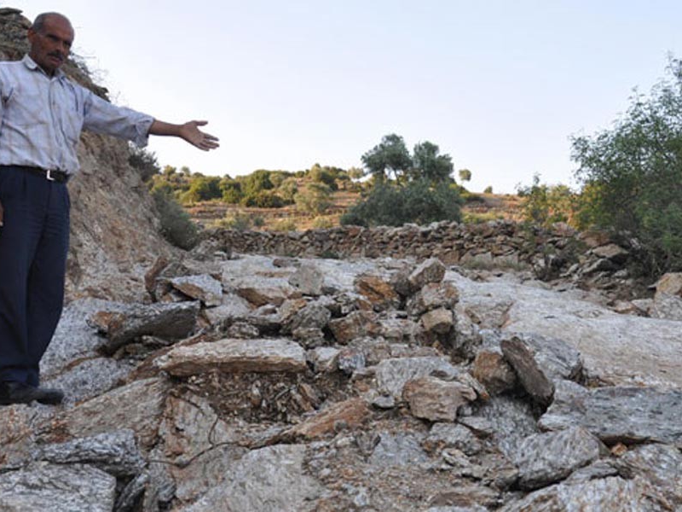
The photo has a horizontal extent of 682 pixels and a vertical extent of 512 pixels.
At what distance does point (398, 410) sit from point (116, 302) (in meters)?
2.40

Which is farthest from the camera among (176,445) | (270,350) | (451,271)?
(451,271)

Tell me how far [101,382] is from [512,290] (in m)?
3.74

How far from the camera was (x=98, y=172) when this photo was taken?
18.2ft

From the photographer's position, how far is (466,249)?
1121 cm

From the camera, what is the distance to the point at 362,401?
7.17 feet

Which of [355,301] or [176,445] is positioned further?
[355,301]

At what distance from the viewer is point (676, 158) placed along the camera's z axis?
661 cm

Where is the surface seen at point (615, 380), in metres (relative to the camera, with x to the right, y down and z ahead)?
(1.36, 0.62, 2.53)

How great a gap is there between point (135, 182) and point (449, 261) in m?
6.96

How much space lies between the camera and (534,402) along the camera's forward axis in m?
2.16

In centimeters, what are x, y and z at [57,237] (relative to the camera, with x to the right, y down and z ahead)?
(-130, -8, 235)

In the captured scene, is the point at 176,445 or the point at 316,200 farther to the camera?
the point at 316,200

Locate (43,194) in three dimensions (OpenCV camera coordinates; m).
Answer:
(-1.29, -0.27, 2.22)

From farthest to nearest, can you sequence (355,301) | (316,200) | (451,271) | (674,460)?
1. (316,200)
2. (451,271)
3. (355,301)
4. (674,460)

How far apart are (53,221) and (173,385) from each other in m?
0.91

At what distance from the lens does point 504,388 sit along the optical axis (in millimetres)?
2233

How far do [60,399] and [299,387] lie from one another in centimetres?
107

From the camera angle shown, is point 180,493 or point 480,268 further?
point 480,268

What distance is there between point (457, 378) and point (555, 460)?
2.26 ft

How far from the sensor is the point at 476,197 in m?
30.5

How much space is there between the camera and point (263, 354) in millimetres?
2387

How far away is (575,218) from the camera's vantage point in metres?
8.32
